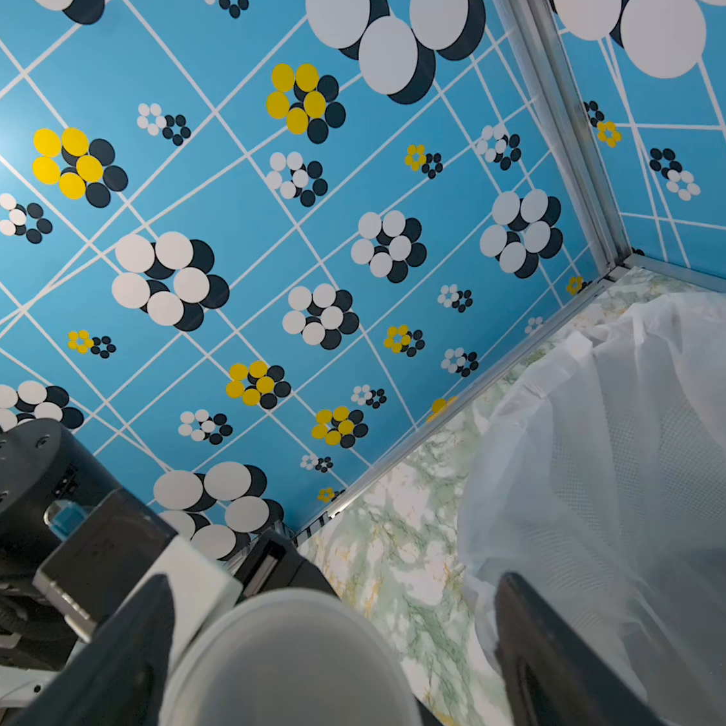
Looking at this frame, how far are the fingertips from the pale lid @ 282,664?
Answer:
1.5cm
